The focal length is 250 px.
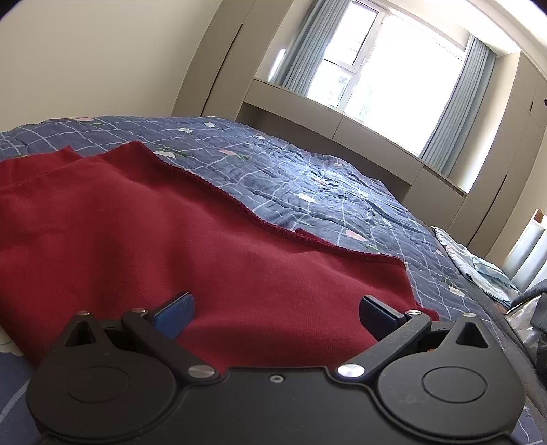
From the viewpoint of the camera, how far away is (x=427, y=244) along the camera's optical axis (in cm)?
61.8

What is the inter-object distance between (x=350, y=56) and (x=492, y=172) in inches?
64.92

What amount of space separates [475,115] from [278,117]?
6.187ft

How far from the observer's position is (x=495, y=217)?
1.580m

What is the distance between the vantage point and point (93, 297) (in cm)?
11.9

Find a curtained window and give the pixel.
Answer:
(376,79)

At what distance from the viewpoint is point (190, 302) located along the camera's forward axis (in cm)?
13.2

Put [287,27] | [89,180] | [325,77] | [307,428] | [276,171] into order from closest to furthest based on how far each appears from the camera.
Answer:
1. [307,428]
2. [89,180]
3. [276,171]
4. [287,27]
5. [325,77]

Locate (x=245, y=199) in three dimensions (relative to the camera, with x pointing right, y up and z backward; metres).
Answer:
(-0.049, 0.053, -0.372)

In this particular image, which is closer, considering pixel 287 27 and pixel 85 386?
pixel 85 386

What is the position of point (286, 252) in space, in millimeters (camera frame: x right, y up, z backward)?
(8, -17, -256)

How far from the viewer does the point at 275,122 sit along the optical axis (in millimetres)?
1918

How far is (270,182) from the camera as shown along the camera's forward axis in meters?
0.502

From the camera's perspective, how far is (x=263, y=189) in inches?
17.99

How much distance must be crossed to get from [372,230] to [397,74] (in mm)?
2239

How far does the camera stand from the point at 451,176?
6.383 feet

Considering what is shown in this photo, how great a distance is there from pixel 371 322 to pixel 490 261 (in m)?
2.328

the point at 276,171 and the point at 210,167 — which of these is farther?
the point at 276,171
